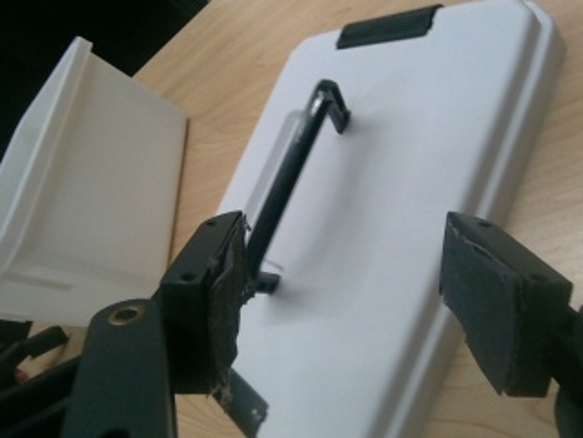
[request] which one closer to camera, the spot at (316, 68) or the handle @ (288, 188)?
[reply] The handle @ (288, 188).
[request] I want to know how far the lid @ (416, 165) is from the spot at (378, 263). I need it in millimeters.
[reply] Approx. 48 mm.
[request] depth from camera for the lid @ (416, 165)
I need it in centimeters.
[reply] Approx. 17.7 cm.
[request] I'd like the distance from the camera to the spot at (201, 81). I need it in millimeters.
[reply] Approx. 473 mm.
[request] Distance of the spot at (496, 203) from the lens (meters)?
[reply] Approx. 0.159 m.
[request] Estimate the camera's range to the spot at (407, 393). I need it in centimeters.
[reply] Approx. 15.4 cm.
